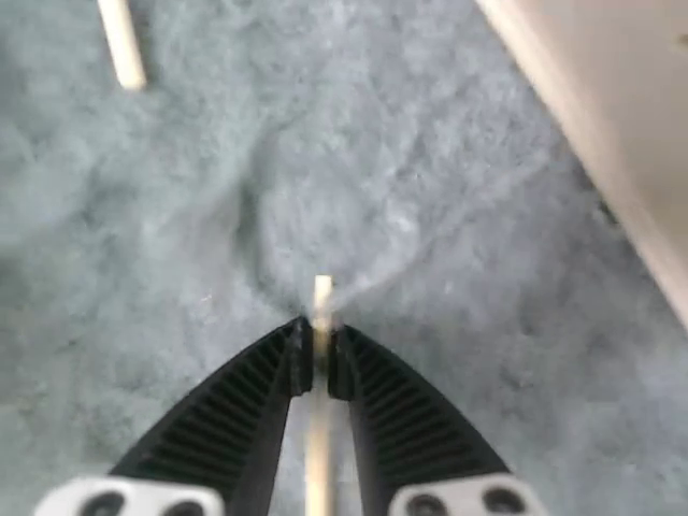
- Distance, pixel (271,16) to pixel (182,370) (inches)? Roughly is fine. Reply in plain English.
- About 4in, straight-line.
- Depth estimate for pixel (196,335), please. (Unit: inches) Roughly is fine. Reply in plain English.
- Somewhere near 5in.
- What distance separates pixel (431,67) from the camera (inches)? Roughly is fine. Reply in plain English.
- Around 5in.
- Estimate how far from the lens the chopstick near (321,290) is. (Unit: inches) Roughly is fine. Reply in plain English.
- I'd say 5in.
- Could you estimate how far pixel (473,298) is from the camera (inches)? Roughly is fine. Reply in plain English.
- Approximately 5in.
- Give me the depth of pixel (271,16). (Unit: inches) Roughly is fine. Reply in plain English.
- Maybe 4in.
